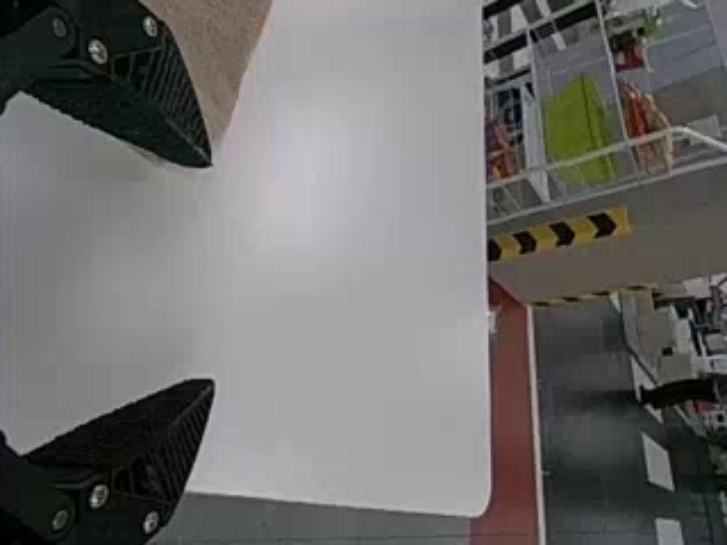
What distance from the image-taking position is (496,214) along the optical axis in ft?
7.05

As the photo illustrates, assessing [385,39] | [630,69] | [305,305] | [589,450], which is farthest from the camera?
[589,450]

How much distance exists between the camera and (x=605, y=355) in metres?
4.90

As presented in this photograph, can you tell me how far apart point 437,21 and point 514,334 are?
2.57 metres

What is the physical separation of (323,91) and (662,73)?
2.42m

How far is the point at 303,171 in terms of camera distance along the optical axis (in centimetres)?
39.8

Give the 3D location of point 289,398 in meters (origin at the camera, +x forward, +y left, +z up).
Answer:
(0.338, 0.049, -0.085)

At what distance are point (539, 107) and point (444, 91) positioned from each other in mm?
1358

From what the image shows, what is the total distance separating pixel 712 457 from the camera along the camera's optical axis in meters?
9.31

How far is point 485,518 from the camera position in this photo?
236.2 centimetres

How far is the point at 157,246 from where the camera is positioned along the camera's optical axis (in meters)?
0.29

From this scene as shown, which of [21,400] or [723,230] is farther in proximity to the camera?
[723,230]

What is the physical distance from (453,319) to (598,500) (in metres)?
3.87

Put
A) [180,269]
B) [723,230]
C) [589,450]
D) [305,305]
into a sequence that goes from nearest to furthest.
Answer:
1. [180,269]
2. [305,305]
3. [723,230]
4. [589,450]

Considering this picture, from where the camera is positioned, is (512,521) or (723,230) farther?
(512,521)

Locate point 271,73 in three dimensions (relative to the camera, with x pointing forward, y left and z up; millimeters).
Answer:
(392, 72, 157)

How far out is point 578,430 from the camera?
11.747ft

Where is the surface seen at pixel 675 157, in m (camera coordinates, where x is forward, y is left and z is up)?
(1.926, -1.286, 0.473)

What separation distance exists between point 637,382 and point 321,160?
6.69 metres

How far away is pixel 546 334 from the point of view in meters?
3.49

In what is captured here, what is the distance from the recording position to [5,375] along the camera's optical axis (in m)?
0.22

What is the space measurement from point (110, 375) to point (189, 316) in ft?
0.18

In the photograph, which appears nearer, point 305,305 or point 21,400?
point 21,400
